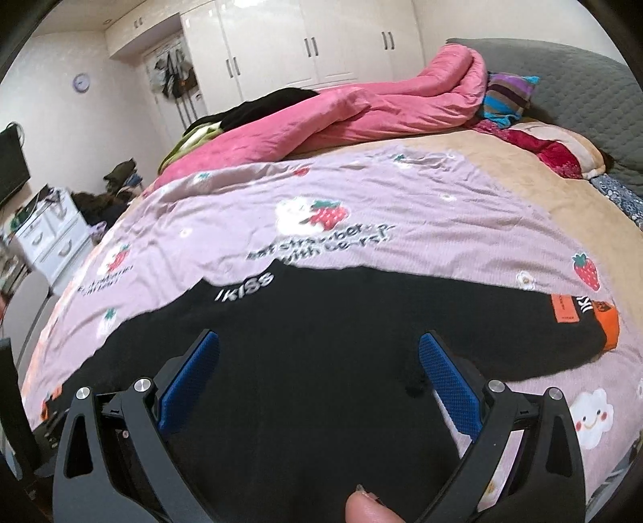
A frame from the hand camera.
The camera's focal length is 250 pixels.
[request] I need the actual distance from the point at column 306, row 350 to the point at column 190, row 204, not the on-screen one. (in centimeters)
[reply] 55.7 cm
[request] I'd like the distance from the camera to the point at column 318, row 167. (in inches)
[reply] 25.9 in
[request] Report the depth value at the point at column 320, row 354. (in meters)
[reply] 0.249 m
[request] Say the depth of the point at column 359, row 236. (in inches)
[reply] 15.6 in
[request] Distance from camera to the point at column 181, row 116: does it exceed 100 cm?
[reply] yes
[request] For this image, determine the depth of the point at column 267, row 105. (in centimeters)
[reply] 86.8 cm
